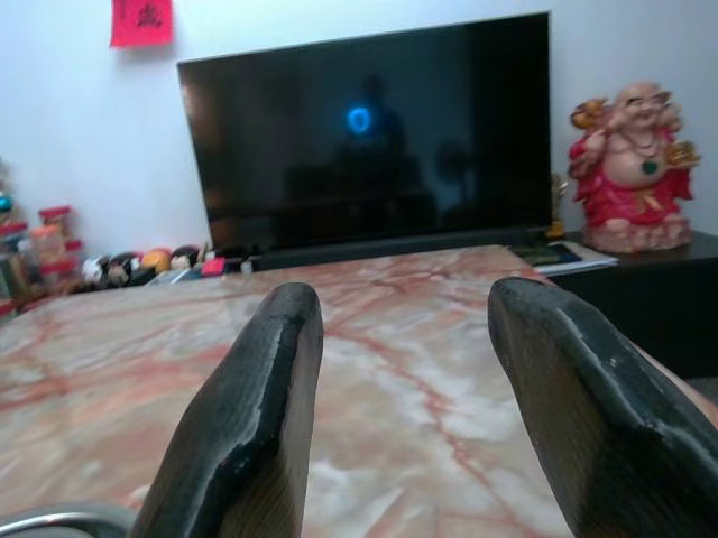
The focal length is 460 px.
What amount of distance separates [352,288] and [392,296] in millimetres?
80

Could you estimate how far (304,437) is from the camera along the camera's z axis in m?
0.075

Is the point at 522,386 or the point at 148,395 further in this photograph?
the point at 148,395

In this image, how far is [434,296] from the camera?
0.595 m

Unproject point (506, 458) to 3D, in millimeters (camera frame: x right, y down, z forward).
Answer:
(93, 120, 285)

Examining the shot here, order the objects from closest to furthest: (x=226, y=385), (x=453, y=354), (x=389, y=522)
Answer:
(x=226, y=385)
(x=389, y=522)
(x=453, y=354)

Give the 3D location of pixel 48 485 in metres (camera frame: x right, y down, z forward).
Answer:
(-0.218, 0.153, 0.319)

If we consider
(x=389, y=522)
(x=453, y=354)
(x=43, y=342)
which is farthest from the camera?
(x=43, y=342)

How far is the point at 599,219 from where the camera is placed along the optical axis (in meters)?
1.262

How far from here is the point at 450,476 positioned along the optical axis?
0.276 m

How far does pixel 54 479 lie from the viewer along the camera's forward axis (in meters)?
0.325

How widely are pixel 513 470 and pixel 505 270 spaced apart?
43.3cm

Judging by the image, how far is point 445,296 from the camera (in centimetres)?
58.9

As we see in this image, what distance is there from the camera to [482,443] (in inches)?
11.91

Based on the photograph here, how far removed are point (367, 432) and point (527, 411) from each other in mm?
262

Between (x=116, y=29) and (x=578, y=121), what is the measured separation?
140.5 centimetres

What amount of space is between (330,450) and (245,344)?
26.9 centimetres

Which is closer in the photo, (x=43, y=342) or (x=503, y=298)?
(x=503, y=298)

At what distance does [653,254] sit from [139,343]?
3.922 ft

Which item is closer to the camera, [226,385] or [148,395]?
[226,385]

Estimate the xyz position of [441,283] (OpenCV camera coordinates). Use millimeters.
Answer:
(119, 21, 652)

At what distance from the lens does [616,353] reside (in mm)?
66

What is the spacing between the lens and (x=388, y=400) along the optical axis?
14.45 inches
